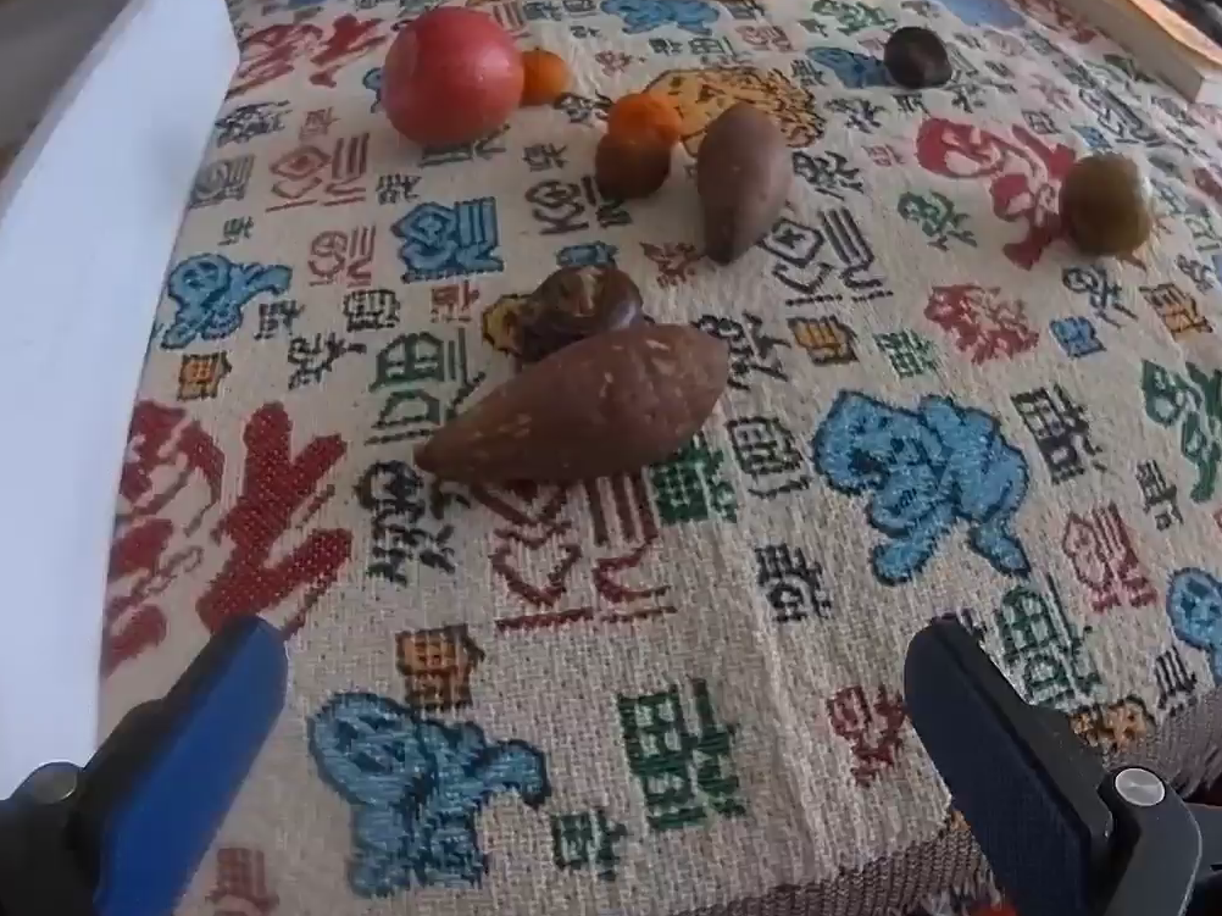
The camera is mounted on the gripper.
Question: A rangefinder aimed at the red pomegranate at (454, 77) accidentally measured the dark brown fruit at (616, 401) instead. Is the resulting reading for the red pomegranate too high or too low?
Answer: too low

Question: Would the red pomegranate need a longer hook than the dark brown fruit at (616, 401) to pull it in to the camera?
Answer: yes

